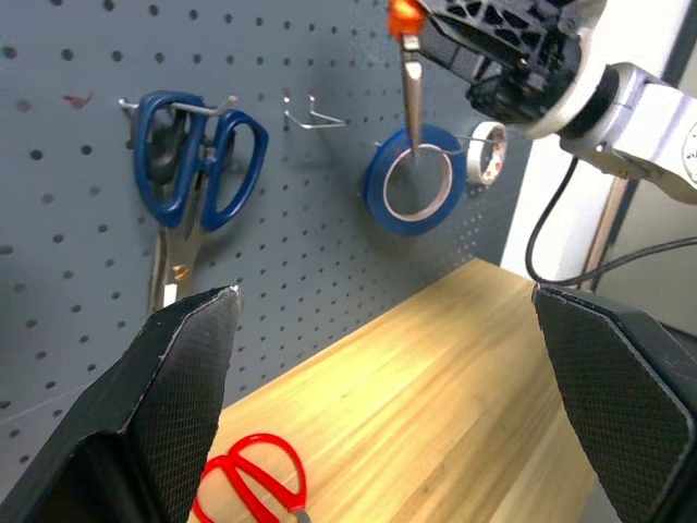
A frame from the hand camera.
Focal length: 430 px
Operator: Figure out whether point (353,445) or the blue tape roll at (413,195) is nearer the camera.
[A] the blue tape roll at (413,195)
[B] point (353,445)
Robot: [B] point (353,445)
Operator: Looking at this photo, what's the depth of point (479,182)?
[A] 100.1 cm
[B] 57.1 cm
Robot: [B] 57.1 cm
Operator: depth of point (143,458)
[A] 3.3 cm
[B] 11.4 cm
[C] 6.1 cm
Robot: [C] 6.1 cm
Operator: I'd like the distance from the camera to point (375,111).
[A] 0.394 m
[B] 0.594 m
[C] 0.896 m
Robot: [A] 0.394 m
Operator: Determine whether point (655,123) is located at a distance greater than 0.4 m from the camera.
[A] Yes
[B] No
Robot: [B] No
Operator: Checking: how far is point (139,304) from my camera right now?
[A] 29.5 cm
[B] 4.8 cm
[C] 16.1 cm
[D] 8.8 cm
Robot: [A] 29.5 cm
